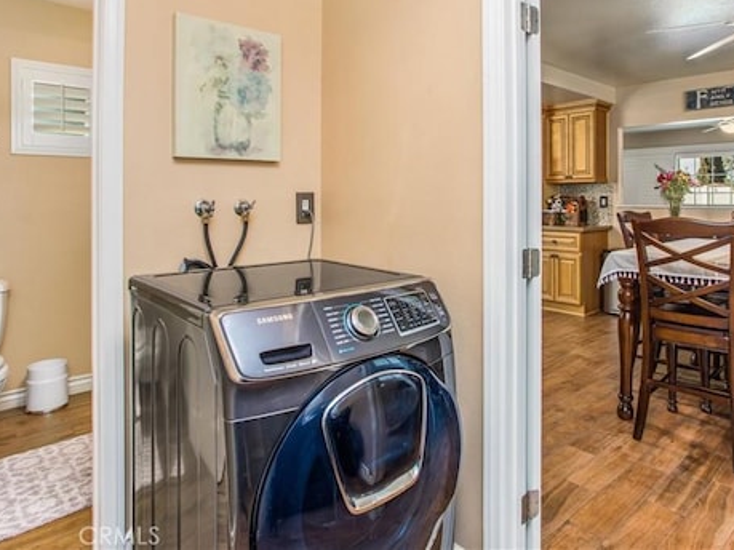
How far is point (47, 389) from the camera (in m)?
2.756
